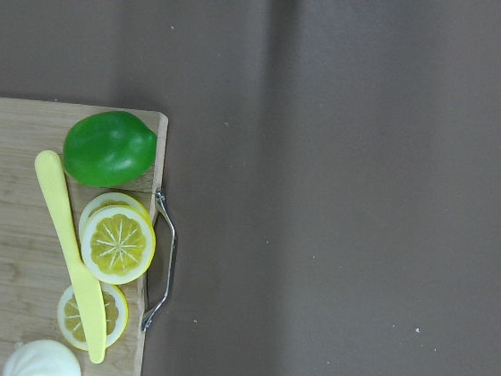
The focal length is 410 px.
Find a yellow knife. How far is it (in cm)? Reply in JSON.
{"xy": [87, 288], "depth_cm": 32.5}
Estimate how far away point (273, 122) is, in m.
0.334
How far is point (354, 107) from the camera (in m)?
0.326
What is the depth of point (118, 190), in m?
0.331
